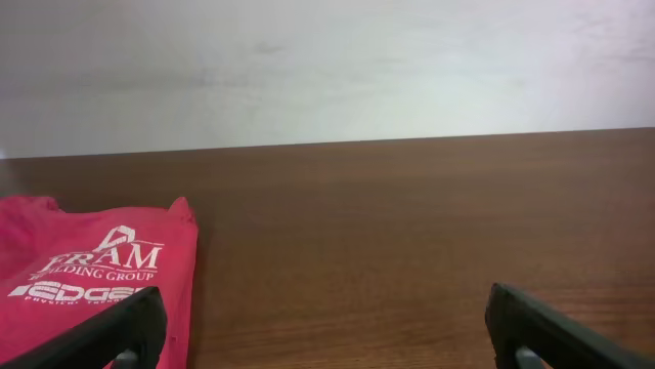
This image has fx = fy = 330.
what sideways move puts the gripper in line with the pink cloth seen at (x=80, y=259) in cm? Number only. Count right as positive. -22.5
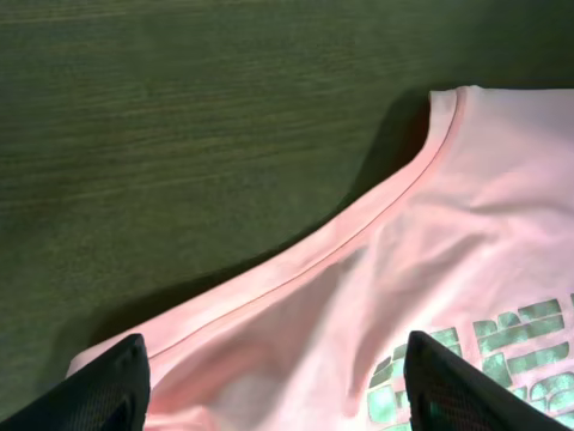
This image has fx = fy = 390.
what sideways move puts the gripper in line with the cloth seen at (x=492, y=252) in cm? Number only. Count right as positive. 13.6
